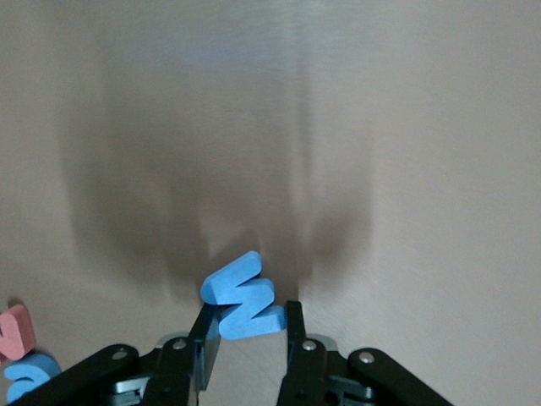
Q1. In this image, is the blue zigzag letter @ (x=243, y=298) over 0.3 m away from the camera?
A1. No.

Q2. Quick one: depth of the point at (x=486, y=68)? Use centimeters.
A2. ~13.7 cm.

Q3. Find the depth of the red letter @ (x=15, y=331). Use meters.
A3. ~0.157 m.

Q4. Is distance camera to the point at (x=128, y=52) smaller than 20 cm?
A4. Yes.

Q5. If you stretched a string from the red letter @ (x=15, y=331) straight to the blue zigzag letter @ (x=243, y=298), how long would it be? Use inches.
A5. ~4.5 in.

